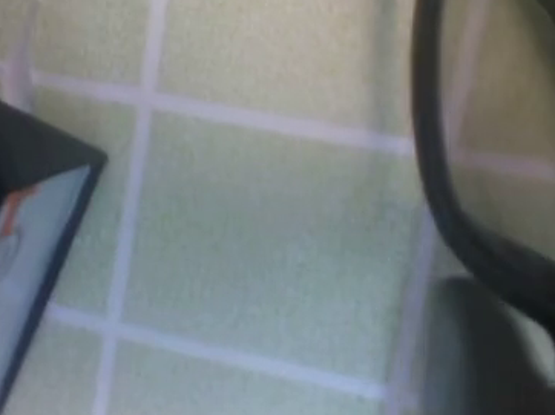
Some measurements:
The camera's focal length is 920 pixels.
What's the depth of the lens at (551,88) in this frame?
About 5.5 inches
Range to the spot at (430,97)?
About 5.6 inches
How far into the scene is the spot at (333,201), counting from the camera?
About 5.8 inches
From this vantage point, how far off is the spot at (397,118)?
About 5.7 inches
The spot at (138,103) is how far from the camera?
About 5.9 inches
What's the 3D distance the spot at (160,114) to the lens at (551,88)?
About 2.4 inches
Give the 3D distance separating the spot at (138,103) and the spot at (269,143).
About 0.9 inches
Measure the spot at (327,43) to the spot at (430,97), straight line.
About 0.7 inches
